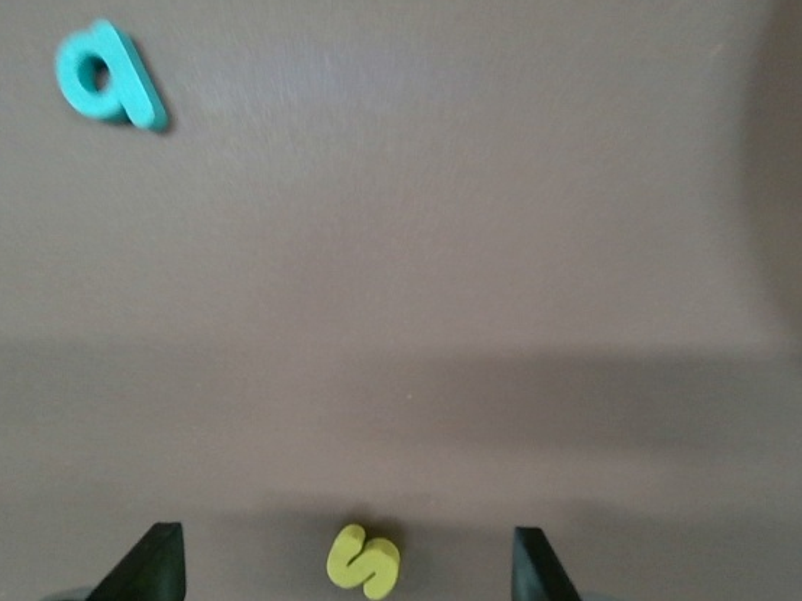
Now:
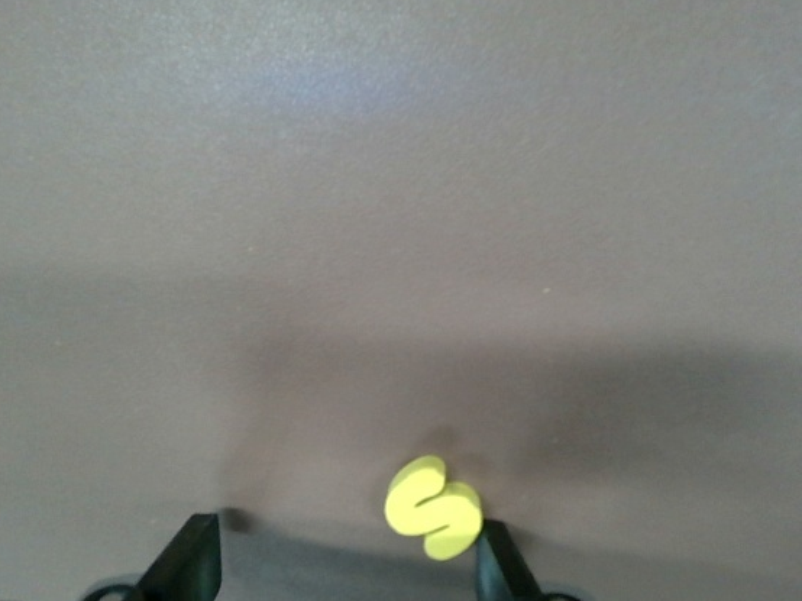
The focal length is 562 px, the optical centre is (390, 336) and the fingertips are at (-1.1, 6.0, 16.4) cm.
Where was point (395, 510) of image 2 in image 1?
[333, 569]
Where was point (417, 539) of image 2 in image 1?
[356, 588]
